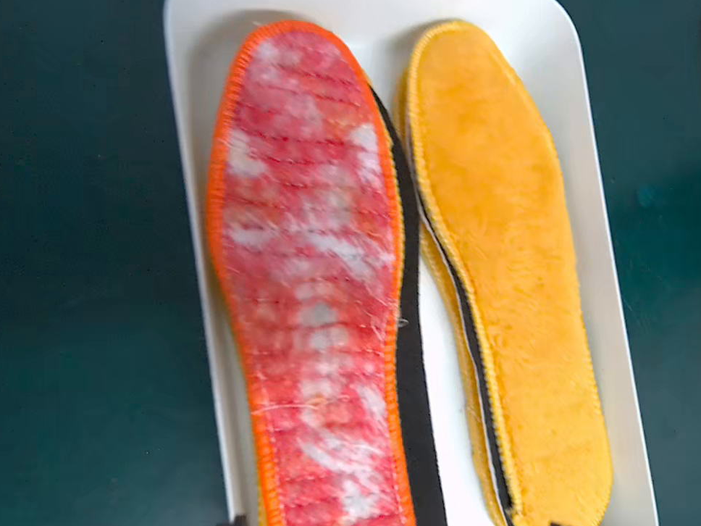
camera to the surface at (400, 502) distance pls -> around 18.2 cm
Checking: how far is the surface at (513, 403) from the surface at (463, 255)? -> around 6.5 cm
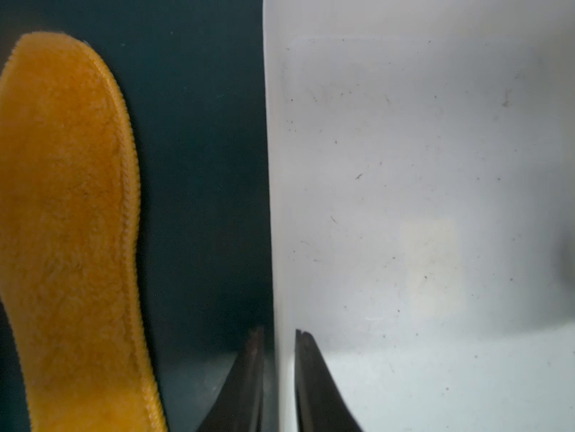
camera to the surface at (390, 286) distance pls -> around 13.2 cm
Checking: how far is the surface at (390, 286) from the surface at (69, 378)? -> around 16.7 cm
